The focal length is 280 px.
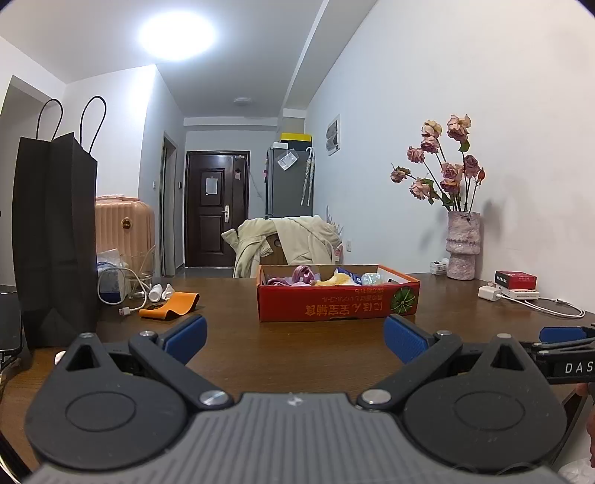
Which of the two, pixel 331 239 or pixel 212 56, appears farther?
pixel 212 56

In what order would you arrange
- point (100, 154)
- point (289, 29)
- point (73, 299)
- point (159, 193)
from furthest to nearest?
point (159, 193) → point (100, 154) → point (289, 29) → point (73, 299)

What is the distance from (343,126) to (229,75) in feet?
5.807

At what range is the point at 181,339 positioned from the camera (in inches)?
4.25

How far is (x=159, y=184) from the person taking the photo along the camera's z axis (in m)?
3.262

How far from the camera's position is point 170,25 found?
67.52 inches

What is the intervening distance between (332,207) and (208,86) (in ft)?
7.882

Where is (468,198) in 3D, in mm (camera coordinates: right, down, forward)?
(636, -185, 879)

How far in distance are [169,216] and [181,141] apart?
137.3 cm

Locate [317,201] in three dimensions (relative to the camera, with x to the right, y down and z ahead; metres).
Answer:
(0.239, -0.535, 3.161)

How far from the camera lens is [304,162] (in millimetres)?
3250

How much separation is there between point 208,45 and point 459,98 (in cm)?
250.1

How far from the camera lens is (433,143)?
771 mm

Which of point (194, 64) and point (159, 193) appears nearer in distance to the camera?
point (194, 64)

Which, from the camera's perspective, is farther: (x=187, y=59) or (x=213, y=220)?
(x=213, y=220)

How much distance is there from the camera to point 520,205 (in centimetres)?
66.0

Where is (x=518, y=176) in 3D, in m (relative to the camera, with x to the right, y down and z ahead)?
(0.709, -0.230, 0.652)

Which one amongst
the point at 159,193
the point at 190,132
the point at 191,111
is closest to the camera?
the point at 159,193

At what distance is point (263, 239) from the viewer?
137.6 centimetres

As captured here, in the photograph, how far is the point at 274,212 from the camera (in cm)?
330.8

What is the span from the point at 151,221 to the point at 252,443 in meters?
0.777

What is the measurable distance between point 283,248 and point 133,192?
80.24 inches

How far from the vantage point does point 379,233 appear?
168.8cm
